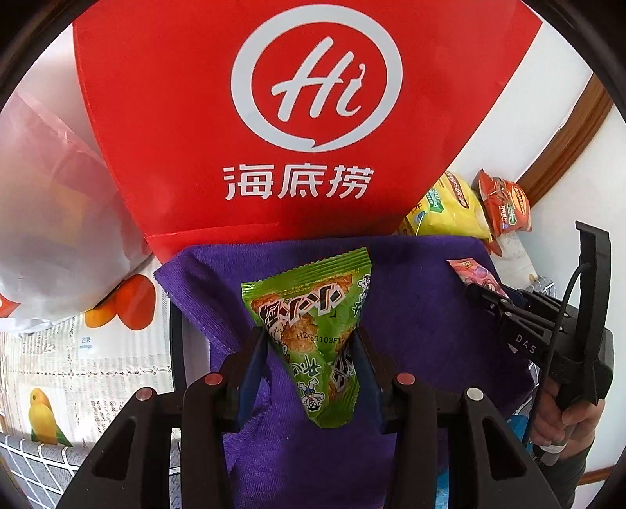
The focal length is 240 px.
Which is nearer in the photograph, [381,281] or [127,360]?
[127,360]

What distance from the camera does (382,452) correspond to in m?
0.144

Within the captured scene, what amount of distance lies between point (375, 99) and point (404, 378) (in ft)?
0.418

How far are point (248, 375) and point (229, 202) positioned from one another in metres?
0.107

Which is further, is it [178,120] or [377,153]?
[377,153]

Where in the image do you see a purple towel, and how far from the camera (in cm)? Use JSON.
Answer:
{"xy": [415, 313], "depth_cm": 21.3}

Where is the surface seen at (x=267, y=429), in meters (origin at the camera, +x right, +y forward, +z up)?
(-0.029, 0.142, -0.111)

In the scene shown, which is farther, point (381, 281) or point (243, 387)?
point (381, 281)

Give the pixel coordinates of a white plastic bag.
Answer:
[51,219]

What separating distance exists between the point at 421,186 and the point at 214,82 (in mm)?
159

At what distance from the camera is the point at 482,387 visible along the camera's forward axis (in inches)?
7.24

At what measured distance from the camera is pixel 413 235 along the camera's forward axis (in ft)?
0.721

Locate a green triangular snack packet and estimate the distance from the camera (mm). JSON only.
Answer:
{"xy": [313, 309], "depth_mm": 100}

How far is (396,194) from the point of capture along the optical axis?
169 mm

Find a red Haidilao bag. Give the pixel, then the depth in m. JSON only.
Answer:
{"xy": [235, 118], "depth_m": 0.094}

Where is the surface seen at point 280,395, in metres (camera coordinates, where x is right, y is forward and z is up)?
(-0.020, 0.157, -0.089)

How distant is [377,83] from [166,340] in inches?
8.69

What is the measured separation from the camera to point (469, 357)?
0.652ft

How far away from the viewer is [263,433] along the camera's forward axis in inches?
5.51

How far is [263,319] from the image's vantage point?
106 millimetres

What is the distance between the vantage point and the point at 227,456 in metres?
0.115
